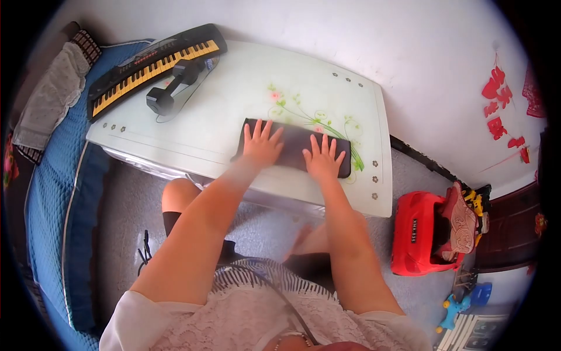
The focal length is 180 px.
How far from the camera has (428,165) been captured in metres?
1.319

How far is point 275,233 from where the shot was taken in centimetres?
92.9

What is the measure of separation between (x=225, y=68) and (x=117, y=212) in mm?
1046

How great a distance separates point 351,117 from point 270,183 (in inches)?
17.40

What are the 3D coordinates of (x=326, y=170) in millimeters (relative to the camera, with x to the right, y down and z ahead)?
(151, -10, 540)

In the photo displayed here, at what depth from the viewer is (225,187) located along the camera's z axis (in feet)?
1.190

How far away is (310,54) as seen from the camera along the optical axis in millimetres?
770

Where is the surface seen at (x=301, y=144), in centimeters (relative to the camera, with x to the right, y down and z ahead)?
(7.5, -9.3, 56.4)

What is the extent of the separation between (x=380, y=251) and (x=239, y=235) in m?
0.981

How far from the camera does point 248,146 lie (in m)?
0.515

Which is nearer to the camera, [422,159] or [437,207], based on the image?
[437,207]

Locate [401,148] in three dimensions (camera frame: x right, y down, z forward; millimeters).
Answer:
(1122, -229, 1336)

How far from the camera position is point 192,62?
1.763ft

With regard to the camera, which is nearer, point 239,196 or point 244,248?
point 239,196

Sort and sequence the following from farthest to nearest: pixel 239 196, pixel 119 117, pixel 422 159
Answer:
pixel 422 159 > pixel 119 117 > pixel 239 196

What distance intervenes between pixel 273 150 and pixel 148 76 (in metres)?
0.631

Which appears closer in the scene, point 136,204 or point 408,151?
point 136,204

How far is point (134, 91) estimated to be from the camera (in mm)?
514

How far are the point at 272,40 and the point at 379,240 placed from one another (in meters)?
1.411

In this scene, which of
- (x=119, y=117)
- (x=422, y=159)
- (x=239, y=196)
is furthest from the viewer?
(x=422, y=159)

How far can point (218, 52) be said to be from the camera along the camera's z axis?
638 millimetres

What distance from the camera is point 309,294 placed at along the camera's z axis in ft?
0.794

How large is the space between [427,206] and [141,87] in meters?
1.612
